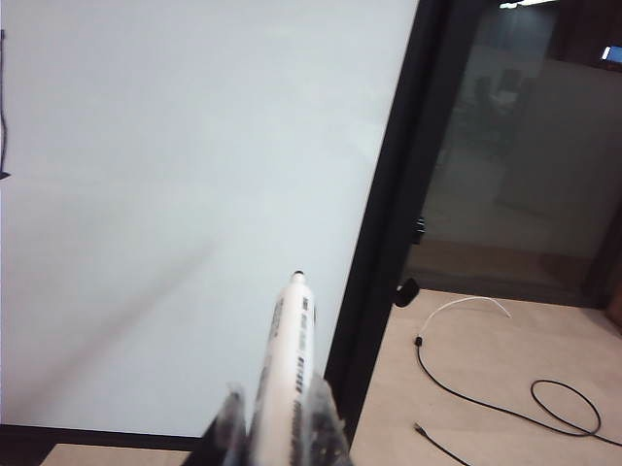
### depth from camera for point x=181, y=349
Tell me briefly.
From the lens, point x=181, y=349 is about 1.1 feet away.

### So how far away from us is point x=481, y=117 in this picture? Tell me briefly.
The estimated depth of point x=481, y=117 from the camera is 6.2 feet.

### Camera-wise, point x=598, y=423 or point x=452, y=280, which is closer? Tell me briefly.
Between point x=598, y=423 and point x=452, y=280, the lens is nearest to point x=598, y=423.

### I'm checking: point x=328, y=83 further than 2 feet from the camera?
No

